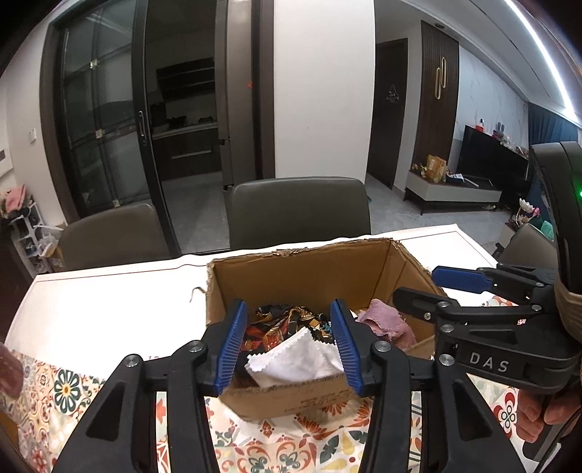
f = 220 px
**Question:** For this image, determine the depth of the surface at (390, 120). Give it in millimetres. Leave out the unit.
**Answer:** 2390

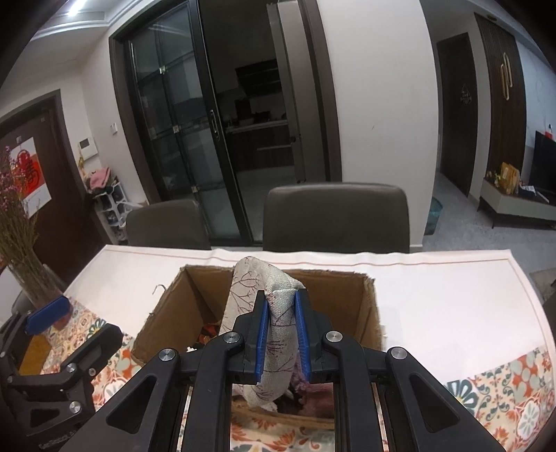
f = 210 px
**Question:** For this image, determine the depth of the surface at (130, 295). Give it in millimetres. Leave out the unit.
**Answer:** 445

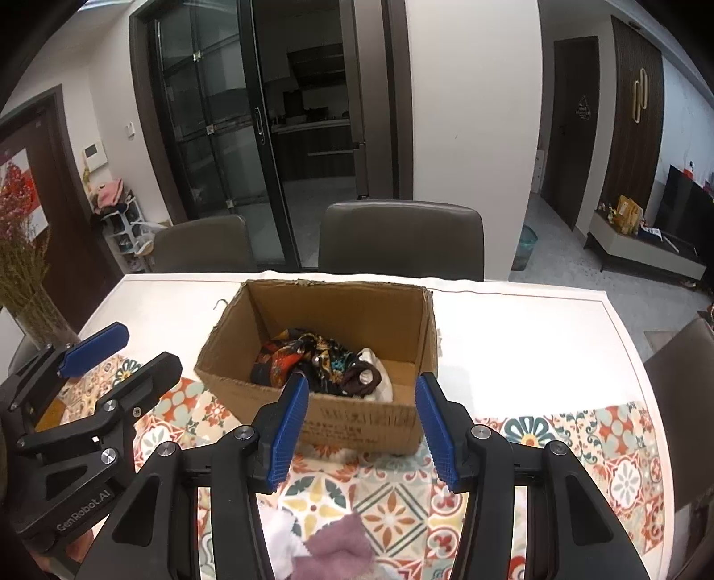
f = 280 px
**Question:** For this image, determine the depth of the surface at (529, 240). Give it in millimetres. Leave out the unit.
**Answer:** 1491

